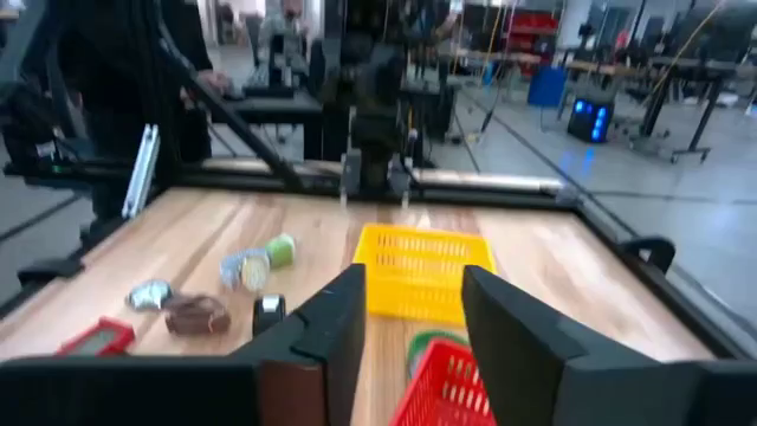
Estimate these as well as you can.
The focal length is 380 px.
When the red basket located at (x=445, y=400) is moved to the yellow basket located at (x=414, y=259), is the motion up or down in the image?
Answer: up
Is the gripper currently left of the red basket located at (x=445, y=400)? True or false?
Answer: True.
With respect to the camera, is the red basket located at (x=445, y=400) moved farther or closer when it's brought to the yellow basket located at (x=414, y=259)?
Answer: farther
